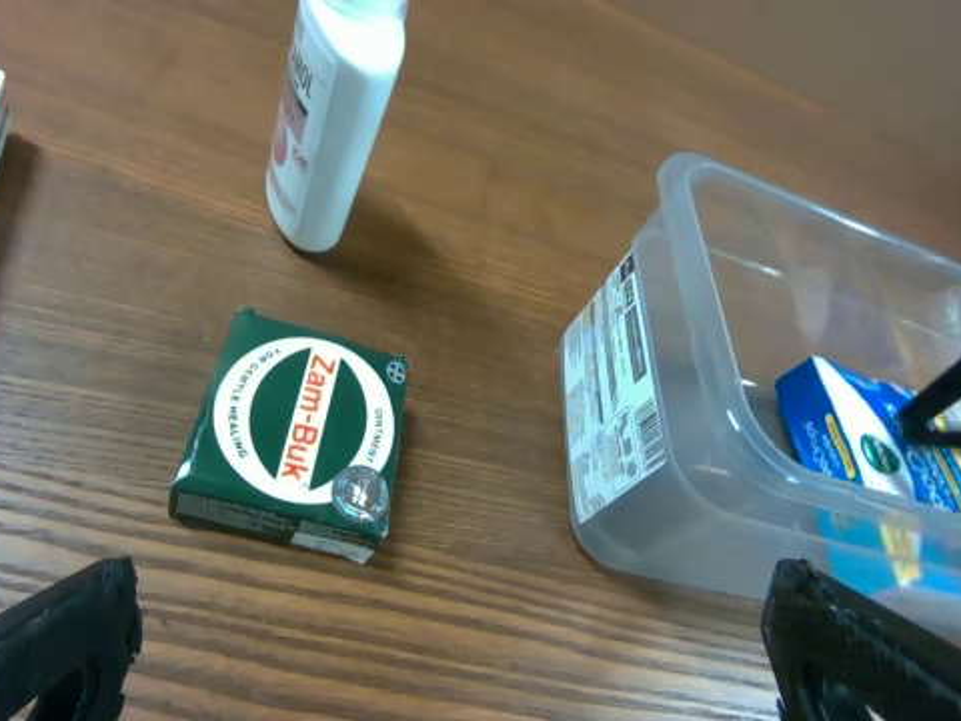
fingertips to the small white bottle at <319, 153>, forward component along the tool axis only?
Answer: About 16.6 cm, forward only.
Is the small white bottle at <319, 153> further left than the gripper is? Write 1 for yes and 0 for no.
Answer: 1
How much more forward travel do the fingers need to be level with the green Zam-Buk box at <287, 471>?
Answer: 8.4 cm more.
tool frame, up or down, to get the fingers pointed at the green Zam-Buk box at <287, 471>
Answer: For pointing at the green Zam-Buk box at <287, 471>, the required vertical shift in the tool frame is down.
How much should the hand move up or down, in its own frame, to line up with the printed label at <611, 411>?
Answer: The up/down offset of the printed label at <611, 411> from the tool axis, in the gripper's frame, is 4.2 cm down.
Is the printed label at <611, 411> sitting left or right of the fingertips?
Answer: Hmm, right.
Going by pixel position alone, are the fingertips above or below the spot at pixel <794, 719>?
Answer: In the 2D image, the fingertips are above the spot at pixel <794, 719>.
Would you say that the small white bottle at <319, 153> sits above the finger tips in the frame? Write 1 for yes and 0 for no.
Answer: 1.
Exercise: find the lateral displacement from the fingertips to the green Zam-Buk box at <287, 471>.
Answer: 4.8 cm to the left to line up with the green Zam-Buk box at <287, 471>.
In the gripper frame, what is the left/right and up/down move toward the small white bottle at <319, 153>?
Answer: In the gripper's own frame, pointing the fingers straight at the small white bottle at <319, 153> calls for a shift of 4.7 cm to the left and 3.7 cm up.
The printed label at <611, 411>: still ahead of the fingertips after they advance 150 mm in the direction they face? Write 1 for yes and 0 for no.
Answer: 0
